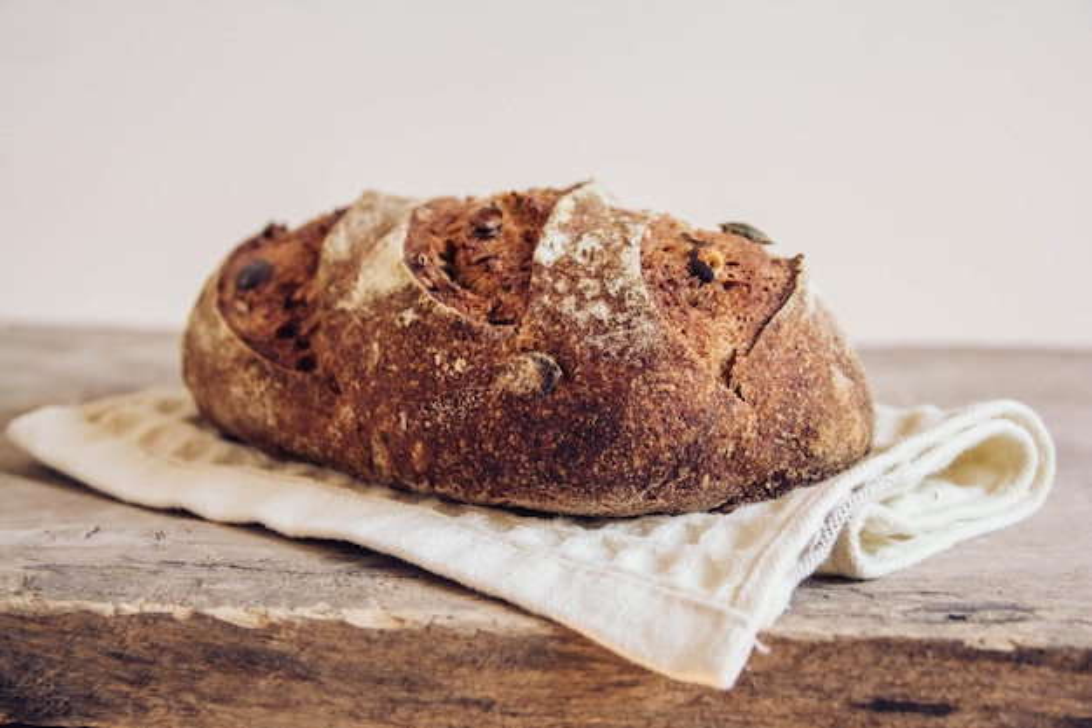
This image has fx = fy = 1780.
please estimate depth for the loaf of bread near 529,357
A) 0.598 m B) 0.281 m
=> A
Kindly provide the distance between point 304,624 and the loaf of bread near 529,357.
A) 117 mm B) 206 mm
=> A
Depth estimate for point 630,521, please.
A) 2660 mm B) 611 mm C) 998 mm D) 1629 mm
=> B
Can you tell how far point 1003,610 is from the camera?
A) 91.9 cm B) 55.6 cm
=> B
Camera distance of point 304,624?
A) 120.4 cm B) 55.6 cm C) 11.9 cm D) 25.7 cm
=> B
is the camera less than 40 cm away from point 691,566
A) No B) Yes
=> A
